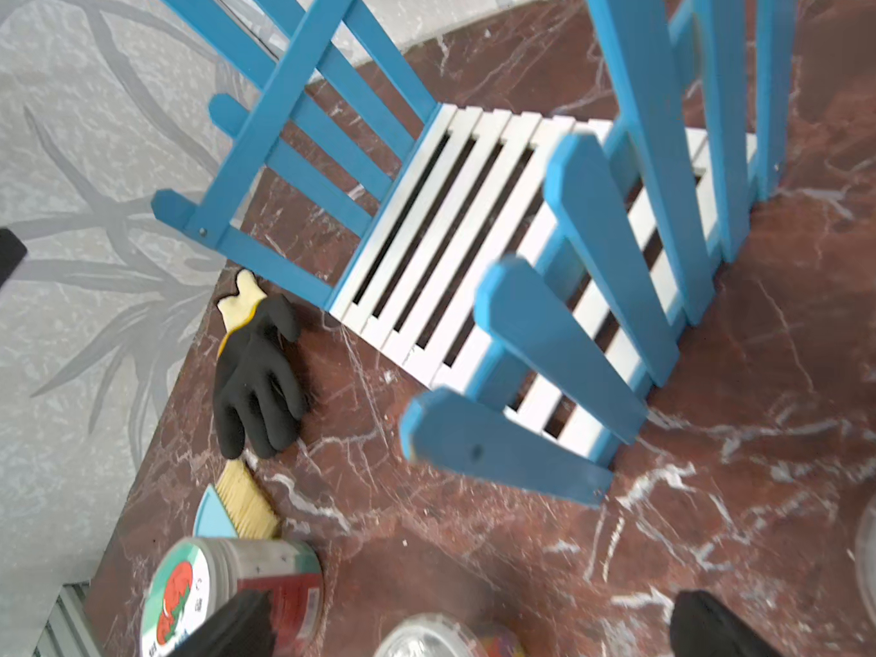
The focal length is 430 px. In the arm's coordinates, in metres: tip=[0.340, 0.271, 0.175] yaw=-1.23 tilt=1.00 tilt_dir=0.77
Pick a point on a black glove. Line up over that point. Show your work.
Black glove: pixel (259, 398)
Spot straight below the gripper: (644, 582)
Gap right in the image ≈ -0.327 m
Gap up in the image ≈ 0.138 m
Image right, in the arm's axes = (cos(yaw), sin(yaw)) = (cos(-1.23), sin(-1.23)) = (0.334, -0.942)
Image up, in the arm's axes = (-sin(yaw), cos(yaw)) = (0.942, 0.334)
Move = gap right × image right + gap up × image up = -0.327 × (0.334, -0.942) + 0.138 × (0.942, 0.334) = (0.021, 0.354) m
Target = tip + move = (0.340, 0.271) + (0.021, 0.354) = (0.361, 0.625) m
Distance to move = √(0.021² + 0.354²) = 0.355 m
Already lined up (within 0.02 m)? 0.355 ≥ 0.02, so no
